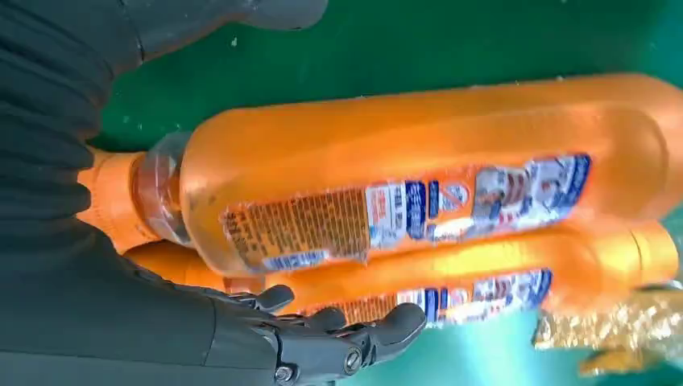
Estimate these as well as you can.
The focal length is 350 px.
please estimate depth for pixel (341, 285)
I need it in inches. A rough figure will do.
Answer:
8 in
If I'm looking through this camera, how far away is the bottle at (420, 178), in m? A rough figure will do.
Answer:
0.15 m
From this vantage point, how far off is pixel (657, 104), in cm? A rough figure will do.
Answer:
15 cm
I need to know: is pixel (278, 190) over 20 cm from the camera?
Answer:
no
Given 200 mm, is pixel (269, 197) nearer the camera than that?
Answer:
yes
